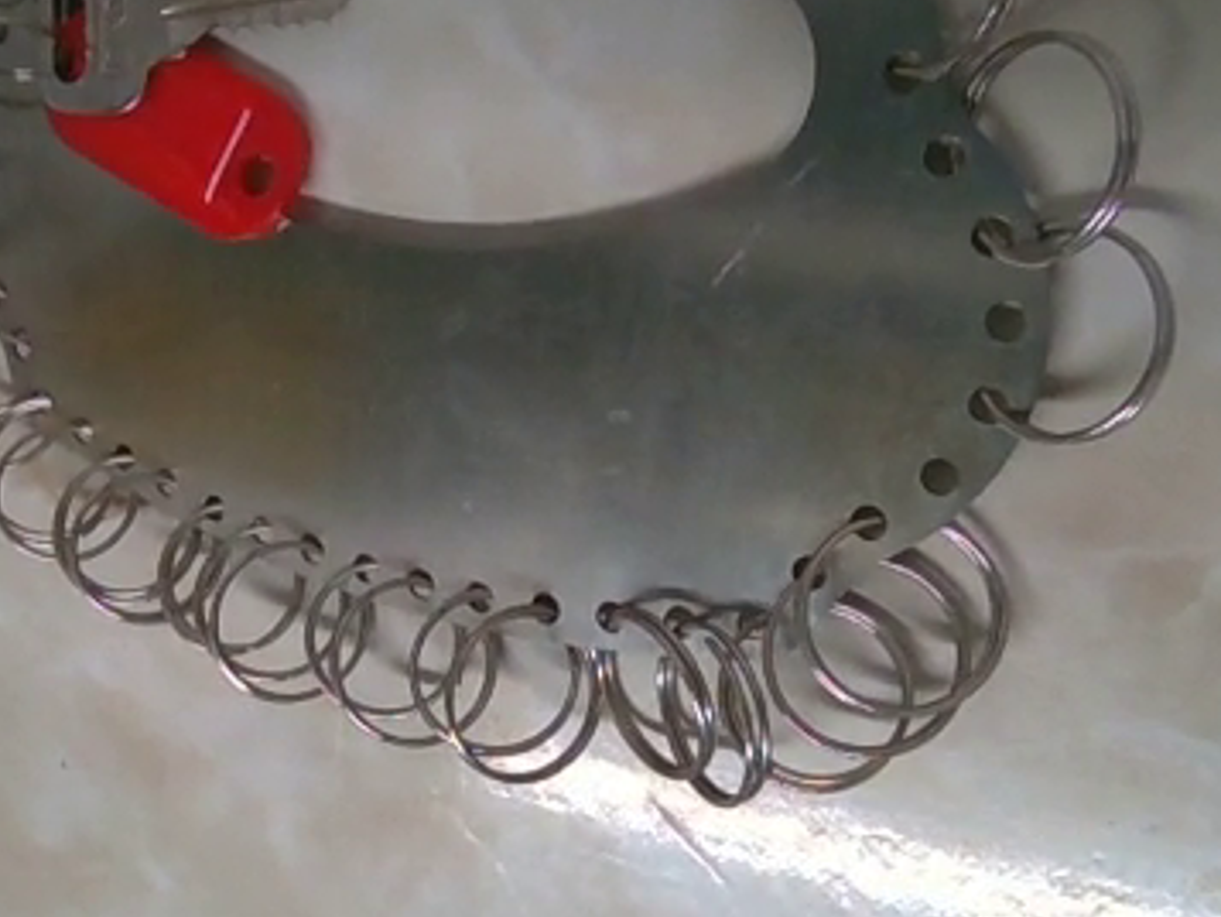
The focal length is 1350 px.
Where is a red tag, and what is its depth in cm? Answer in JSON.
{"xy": [217, 141], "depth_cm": 18.6}
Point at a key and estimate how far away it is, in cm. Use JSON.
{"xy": [128, 11], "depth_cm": 19.0}
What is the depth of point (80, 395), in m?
0.22
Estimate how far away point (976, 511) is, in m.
0.15
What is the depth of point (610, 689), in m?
0.18
